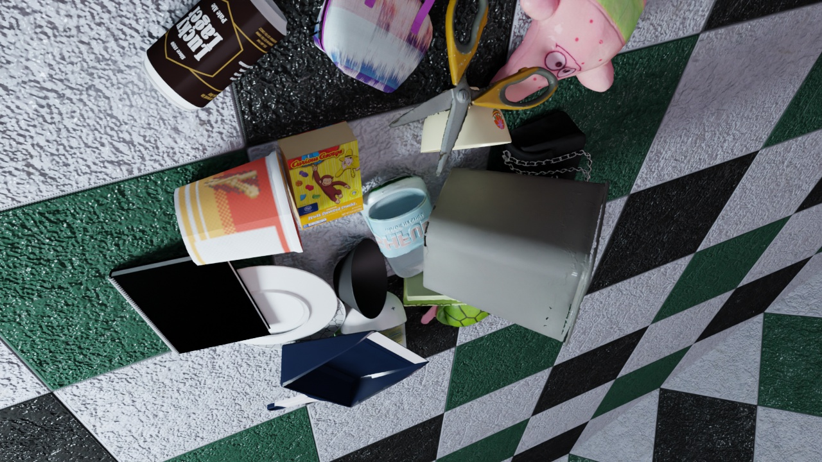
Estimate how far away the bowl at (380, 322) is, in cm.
99.4
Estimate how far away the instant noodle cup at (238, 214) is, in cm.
70.0
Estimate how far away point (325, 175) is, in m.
0.741
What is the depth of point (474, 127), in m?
0.724
